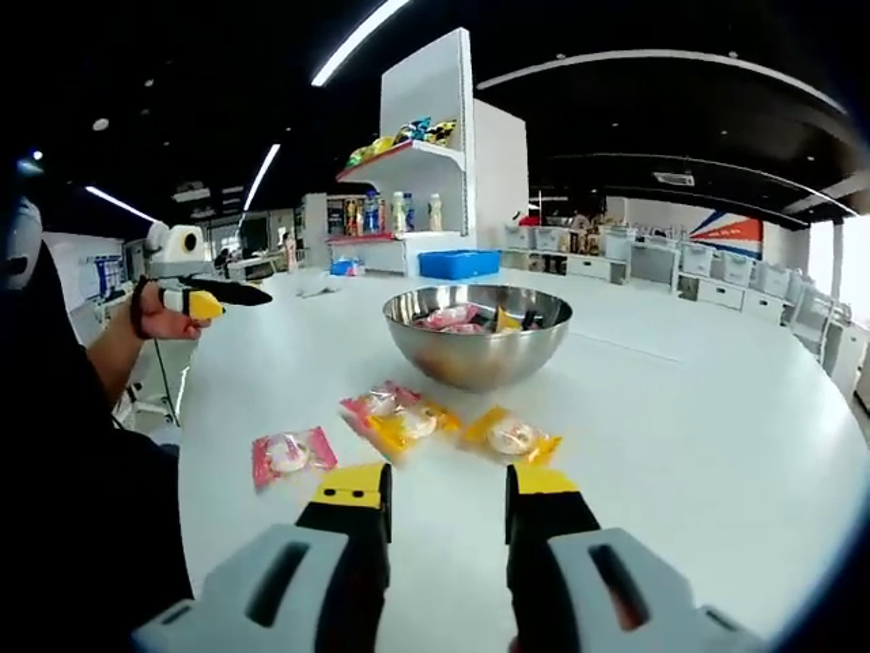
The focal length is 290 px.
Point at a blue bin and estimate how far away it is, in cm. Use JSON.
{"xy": [458, 263], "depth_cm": 95.5}
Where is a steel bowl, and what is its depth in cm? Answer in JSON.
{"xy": [476, 359], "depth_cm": 22.8}
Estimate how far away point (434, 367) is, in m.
0.251
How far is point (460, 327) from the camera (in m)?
0.343
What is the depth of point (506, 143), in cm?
288.7
